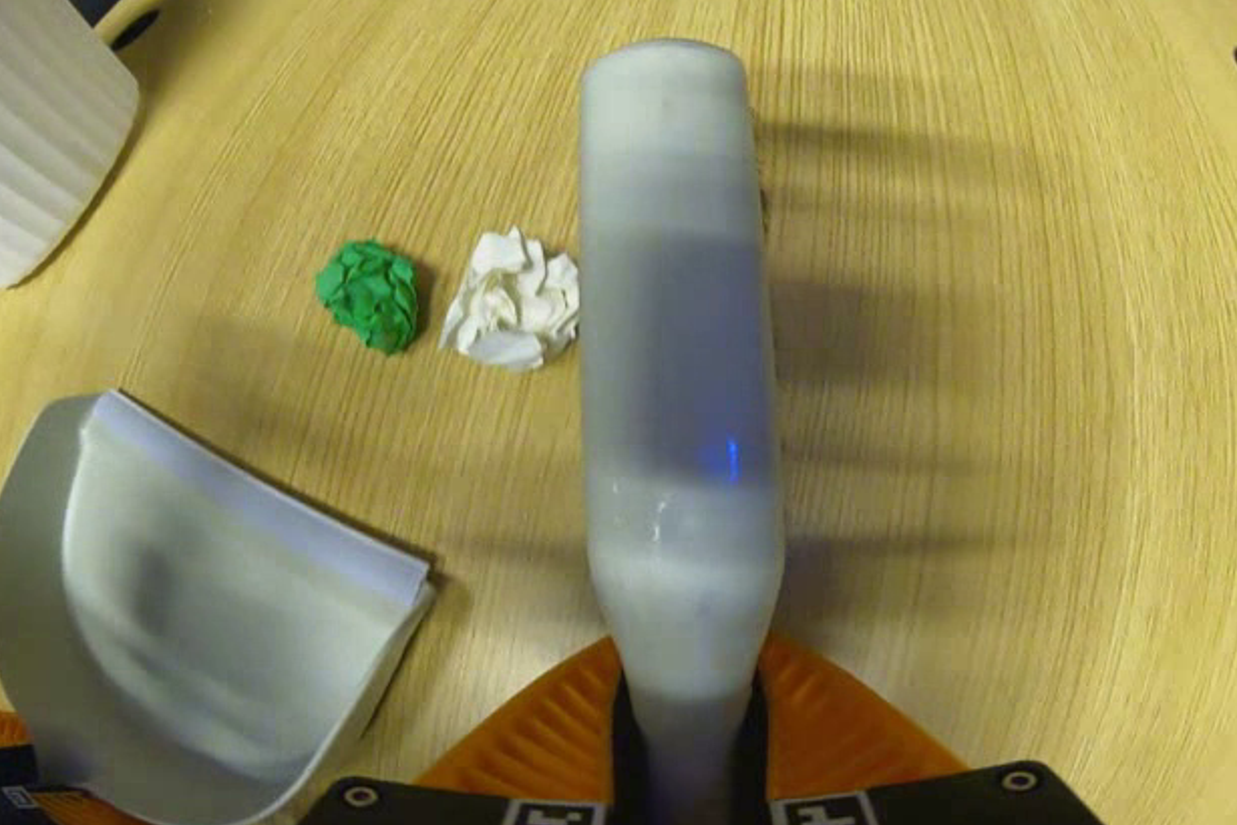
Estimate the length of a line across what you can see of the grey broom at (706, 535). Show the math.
Actual size: about 3.5 cm
Edge pixels: (587, 542), (780, 532)
Size in the image = sqrt((780 - 587)^2 + (542 - 532)^2) = 193 px
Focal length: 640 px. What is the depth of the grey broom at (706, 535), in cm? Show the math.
Depth = focal length * actual size / size in the image = 640 * 3.5 / 193 = 11.6 cm
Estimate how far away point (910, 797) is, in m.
0.065
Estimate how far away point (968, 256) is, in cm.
20.6
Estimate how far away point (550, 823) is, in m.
0.065
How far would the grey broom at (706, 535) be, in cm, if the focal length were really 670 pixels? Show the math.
Depth = focal length * actual size / size in the image = 670 * 3.5 / 193 = 12.2 cm
